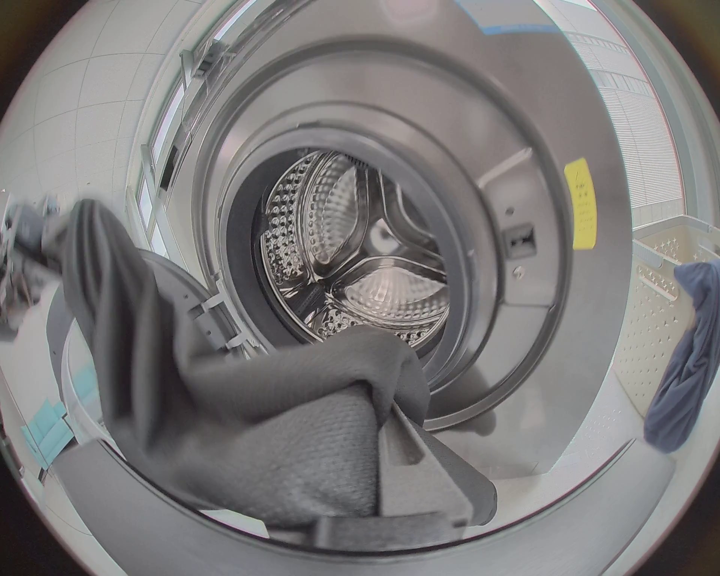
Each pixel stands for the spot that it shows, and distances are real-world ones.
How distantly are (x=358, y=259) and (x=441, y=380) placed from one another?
0.36 meters

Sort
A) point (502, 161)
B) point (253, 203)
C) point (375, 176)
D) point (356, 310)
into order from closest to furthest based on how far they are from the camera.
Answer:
point (502, 161), point (253, 203), point (375, 176), point (356, 310)

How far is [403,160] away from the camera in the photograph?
0.11m

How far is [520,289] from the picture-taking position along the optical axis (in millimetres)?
117

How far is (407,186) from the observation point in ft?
0.39

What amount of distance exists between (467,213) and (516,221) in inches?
1.32

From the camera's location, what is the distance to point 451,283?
13.6 centimetres

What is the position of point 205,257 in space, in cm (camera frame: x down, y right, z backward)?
(-5.0, -25.7, -26.7)

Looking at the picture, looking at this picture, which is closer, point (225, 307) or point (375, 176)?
point (225, 307)

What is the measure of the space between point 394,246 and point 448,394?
0.33m

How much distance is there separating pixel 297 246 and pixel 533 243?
52.5cm

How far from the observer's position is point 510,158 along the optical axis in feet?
0.28

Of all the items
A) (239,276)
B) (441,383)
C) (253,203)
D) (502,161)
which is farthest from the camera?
(239,276)

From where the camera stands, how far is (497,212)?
10.6 cm

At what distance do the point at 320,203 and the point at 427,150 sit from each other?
1.378 feet

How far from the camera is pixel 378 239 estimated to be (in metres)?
0.44

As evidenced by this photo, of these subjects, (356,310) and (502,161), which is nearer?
(502,161)

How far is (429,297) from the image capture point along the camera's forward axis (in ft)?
1.50

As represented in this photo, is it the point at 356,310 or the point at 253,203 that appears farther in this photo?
the point at 356,310

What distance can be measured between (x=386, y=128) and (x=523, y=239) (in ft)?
0.39

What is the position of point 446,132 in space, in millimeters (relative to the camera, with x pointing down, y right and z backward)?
(-99, 54, -98)

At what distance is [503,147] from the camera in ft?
0.28

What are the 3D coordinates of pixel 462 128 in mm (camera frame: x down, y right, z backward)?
(-99, 63, -92)
